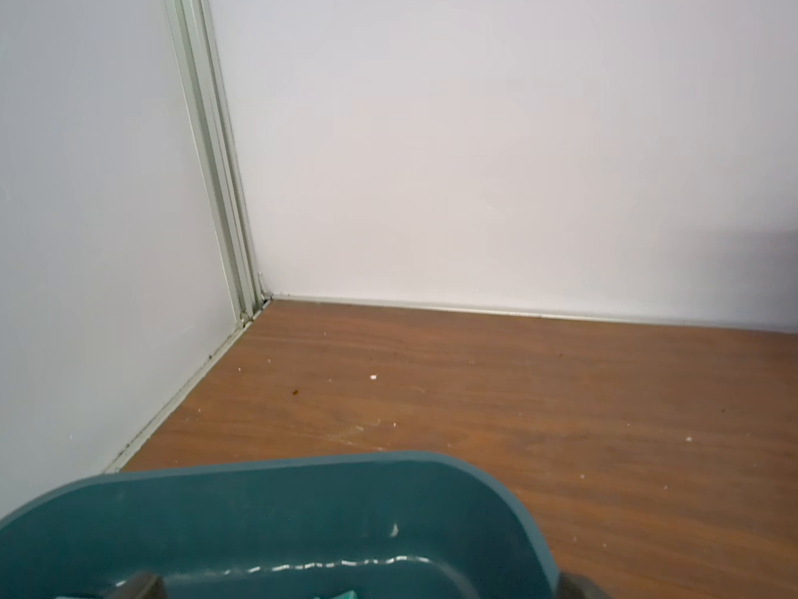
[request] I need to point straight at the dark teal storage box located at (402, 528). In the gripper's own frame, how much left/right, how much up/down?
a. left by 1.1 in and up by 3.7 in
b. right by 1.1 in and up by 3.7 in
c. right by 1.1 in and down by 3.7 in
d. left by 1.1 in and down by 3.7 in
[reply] c.
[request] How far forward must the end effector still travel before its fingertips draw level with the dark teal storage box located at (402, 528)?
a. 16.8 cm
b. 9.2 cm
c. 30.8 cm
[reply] b.
